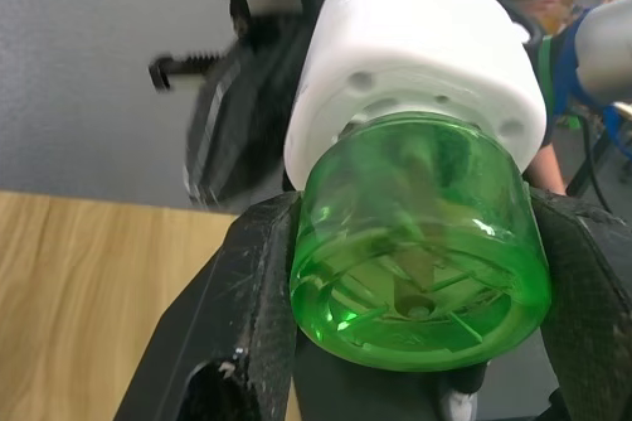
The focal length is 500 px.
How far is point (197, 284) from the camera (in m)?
0.068
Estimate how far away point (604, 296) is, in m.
0.065
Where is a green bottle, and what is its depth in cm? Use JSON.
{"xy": [419, 272], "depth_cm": 8.1}
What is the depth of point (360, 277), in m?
0.082
